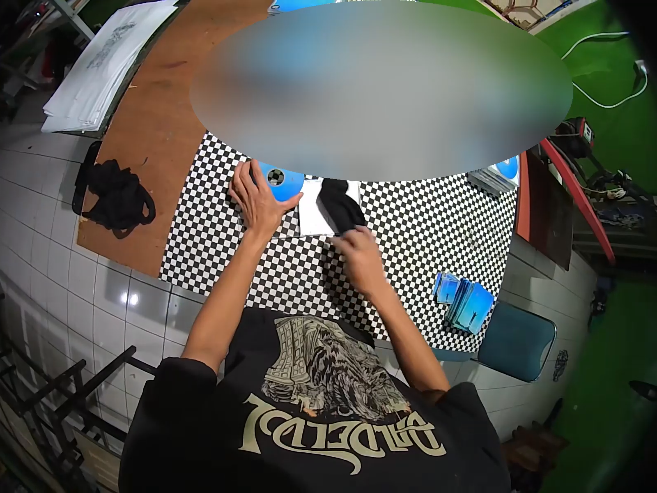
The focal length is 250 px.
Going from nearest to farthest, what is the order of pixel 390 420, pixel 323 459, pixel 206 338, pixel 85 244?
pixel 323 459, pixel 390 420, pixel 206 338, pixel 85 244

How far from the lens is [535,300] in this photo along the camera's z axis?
5.406 ft

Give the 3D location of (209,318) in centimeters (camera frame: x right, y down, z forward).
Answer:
(-18.5, 11.3, 35.3)

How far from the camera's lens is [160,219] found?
1.555 ft

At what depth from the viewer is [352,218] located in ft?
1.777

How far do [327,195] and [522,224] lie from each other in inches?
31.19

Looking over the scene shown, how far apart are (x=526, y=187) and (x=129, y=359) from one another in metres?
2.233

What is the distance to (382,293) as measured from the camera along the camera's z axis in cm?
45.5

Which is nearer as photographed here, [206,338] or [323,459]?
[323,459]

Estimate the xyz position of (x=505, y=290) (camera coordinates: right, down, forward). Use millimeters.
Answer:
(1418, 329, 1629)

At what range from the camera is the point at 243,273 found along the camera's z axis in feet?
1.430

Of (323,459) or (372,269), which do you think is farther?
(372,269)

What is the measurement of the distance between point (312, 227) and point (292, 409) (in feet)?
1.287

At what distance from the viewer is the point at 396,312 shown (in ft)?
1.471

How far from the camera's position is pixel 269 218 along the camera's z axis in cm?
48.5

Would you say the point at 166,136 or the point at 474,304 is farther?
the point at 474,304

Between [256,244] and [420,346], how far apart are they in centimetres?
36.7

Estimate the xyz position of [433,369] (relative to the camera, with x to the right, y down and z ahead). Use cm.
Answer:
(20.1, 22.8, 40.6)

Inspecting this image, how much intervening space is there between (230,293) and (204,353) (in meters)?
0.124

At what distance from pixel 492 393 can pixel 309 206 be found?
229.8 centimetres

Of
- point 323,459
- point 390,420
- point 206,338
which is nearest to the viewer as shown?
point 323,459

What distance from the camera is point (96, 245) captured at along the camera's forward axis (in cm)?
43.2

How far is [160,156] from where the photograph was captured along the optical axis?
469 millimetres
